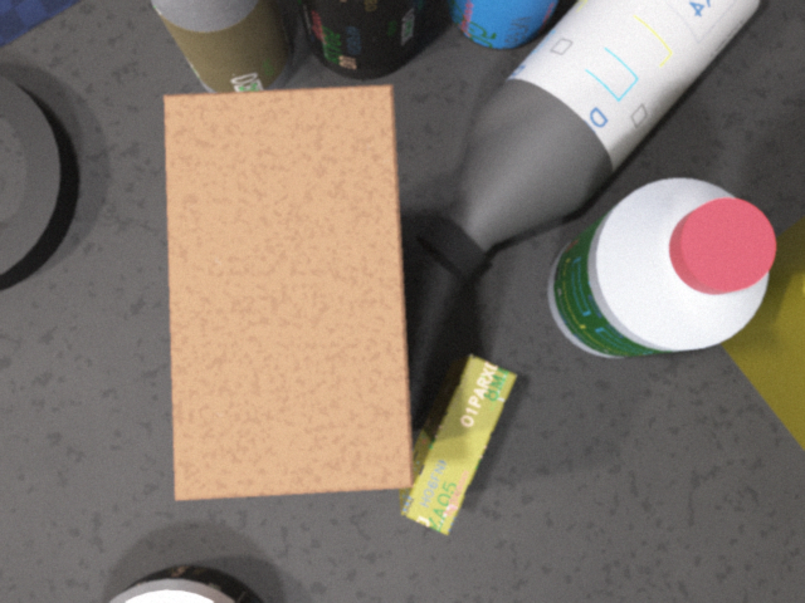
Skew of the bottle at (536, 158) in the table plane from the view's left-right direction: 48°
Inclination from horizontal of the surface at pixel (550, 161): 29°
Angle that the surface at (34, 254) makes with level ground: 89°
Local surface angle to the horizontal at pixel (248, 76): 90°
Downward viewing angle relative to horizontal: 84°
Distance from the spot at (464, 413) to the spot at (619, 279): 7.3cm
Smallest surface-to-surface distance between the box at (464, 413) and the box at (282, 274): 0.8cm
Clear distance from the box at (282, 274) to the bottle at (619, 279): 7.4cm
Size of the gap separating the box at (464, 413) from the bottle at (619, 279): 4.2cm
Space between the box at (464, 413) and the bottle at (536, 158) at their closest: 3.5cm
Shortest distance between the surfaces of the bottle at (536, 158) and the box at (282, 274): 1.1cm
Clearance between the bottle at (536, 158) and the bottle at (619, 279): 0.9cm
